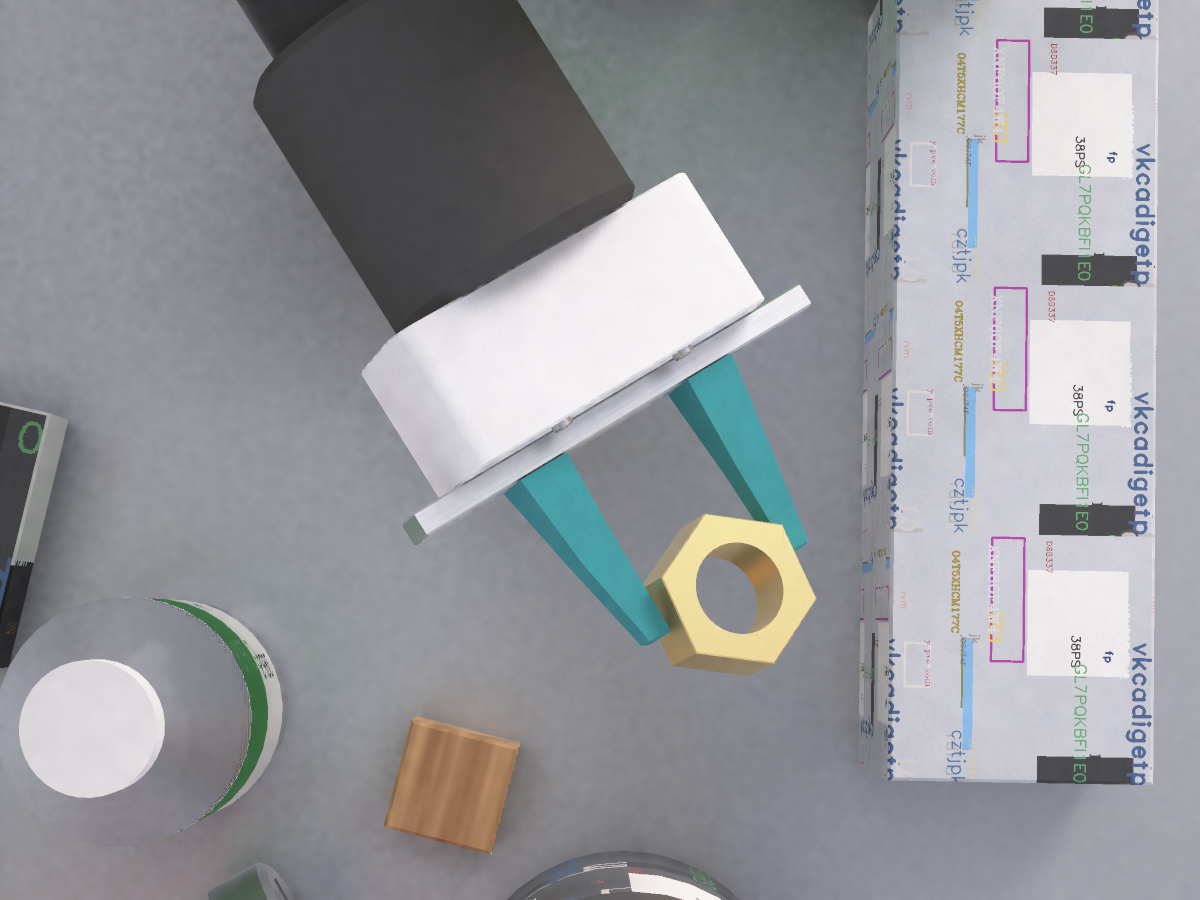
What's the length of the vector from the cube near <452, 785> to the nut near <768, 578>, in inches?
5.2 inches
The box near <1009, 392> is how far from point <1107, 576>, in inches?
2.0 inches
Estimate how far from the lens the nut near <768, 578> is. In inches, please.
25.9 inches
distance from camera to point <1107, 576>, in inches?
27.8 inches
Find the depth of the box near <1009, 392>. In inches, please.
27.9 inches
